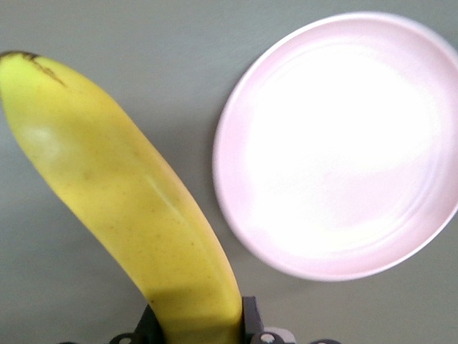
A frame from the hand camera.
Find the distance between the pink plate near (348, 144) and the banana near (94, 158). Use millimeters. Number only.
205
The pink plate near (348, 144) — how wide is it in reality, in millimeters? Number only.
205
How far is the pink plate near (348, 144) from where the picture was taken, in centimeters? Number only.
24.7
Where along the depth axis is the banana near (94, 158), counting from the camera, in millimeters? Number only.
96
